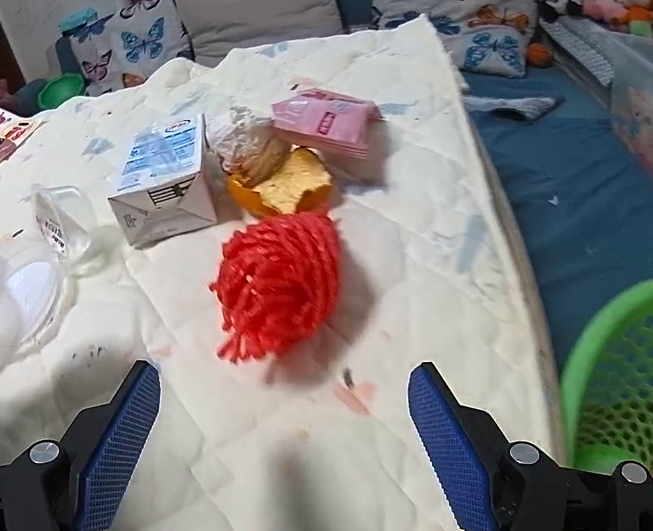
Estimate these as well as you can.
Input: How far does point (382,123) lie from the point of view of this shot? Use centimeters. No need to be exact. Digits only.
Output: 34
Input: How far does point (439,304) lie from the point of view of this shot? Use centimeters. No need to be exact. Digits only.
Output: 20
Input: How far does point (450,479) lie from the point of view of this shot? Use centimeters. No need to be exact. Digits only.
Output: 9
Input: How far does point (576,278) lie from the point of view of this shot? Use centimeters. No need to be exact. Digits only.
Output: 57
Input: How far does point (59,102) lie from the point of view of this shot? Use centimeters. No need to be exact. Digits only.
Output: 153
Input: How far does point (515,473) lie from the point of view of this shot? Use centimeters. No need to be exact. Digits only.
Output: 7
